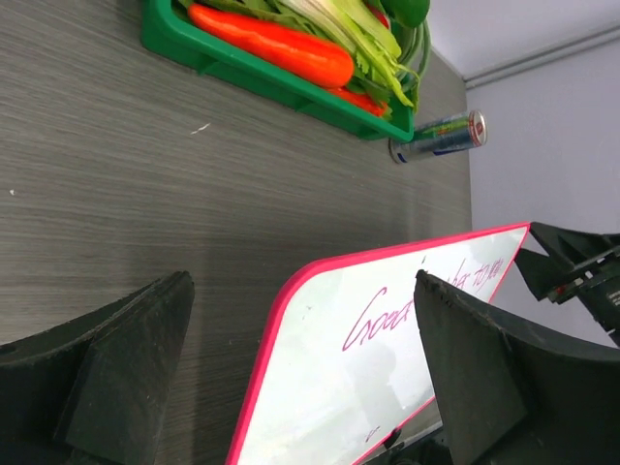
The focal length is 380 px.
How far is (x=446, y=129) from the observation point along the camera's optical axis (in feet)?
1.769

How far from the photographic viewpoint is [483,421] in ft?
0.302

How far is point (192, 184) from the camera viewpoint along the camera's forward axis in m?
0.343

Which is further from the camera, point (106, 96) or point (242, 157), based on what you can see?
point (242, 157)

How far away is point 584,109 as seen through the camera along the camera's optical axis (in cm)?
75.3

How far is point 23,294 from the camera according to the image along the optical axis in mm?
246

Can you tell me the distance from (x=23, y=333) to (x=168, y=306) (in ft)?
0.625

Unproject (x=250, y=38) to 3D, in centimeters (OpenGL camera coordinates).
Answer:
(-5.0, 16.4, -31.5)

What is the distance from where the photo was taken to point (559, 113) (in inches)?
30.75

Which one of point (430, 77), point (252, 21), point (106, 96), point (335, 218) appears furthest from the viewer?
point (430, 77)

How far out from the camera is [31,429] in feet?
0.205

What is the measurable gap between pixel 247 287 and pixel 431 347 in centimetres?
27.1

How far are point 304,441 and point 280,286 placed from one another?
160 mm

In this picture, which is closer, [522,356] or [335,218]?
[522,356]

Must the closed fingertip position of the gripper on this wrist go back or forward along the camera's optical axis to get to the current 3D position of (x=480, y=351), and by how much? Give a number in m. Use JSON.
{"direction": "back", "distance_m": 0.056}

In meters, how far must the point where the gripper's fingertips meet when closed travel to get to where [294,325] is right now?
0.061

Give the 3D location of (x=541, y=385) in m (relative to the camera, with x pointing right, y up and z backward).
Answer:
(0.043, -0.028, -0.070)

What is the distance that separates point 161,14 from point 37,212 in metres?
0.164

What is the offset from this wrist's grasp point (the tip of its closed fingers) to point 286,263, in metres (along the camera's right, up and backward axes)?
(-0.024, -0.013, -0.271)

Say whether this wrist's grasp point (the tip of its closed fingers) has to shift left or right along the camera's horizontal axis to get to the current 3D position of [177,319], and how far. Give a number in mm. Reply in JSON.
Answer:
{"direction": "left", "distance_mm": 43}

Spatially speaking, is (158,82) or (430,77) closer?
(158,82)

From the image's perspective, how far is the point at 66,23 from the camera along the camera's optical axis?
0.277 metres

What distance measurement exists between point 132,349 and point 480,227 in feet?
2.871

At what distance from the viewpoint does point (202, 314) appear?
340 mm

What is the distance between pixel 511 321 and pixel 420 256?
186 millimetres

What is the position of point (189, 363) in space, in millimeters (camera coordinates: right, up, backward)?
(-105, -112, -327)

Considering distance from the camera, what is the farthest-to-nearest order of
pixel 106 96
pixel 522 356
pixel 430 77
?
pixel 430 77, pixel 106 96, pixel 522 356
